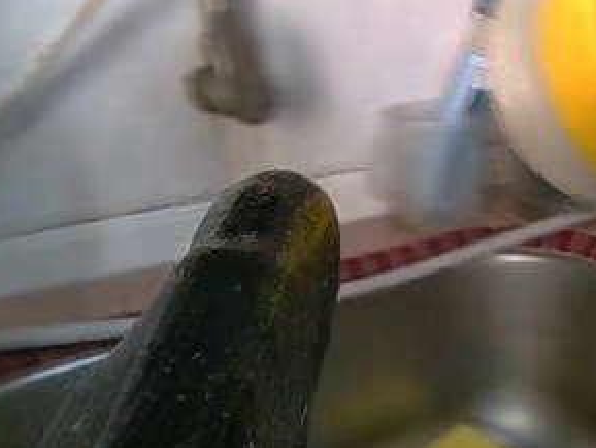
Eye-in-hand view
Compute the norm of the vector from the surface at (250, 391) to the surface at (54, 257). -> ~18.8 in
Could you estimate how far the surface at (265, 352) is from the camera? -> Around 2.8 in.
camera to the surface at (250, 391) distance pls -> Depth: 2.6 in.
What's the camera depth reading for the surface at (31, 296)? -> About 20.4 in from the camera.
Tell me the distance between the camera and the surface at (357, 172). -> Estimated at 23.0 in.
